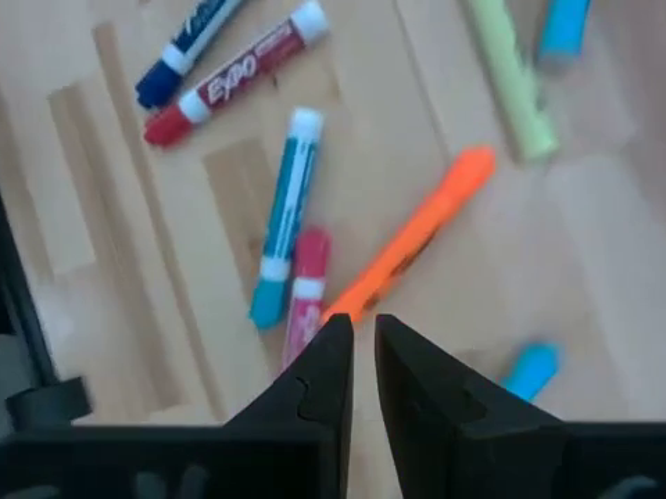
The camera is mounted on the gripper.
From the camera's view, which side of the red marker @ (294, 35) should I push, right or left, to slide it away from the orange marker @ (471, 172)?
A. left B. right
B.

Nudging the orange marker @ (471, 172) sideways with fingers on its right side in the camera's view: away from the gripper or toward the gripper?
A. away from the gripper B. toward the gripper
B.

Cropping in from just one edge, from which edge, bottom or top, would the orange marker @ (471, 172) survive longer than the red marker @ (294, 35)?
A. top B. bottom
A.

